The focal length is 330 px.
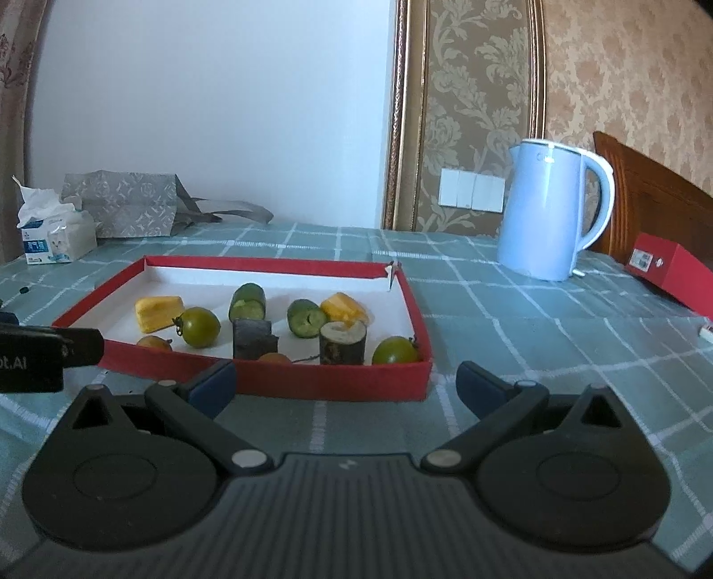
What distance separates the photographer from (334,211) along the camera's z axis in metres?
0.841

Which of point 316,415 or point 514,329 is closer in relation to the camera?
point 316,415

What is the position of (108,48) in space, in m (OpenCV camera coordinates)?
(-0.725, -0.716, 0.619)

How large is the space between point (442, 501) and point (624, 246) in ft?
3.369

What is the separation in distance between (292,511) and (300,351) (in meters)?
0.229

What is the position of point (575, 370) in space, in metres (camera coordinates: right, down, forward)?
(0.217, 0.083, 0.251)

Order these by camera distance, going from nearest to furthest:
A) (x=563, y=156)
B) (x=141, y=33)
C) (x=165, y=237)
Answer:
1. (x=563, y=156)
2. (x=165, y=237)
3. (x=141, y=33)

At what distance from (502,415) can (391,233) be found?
626mm

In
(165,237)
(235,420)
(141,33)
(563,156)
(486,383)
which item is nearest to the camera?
(486,383)

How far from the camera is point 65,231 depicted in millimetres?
392

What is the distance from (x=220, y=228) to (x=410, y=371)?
1.763 ft

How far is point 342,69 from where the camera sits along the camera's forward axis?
2.327 ft

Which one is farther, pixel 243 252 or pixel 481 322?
pixel 243 252

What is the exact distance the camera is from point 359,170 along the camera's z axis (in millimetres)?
804

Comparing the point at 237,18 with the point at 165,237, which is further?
the point at 237,18

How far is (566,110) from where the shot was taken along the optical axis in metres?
0.702

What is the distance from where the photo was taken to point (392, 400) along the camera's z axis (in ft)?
0.711

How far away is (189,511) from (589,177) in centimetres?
106.8

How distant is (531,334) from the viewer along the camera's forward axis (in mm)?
316

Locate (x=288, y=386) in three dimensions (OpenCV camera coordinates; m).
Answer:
(-0.037, 0.068, 0.208)

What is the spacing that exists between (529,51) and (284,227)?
2.525 ft

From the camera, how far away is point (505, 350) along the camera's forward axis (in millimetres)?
286

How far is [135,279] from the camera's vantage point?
340mm
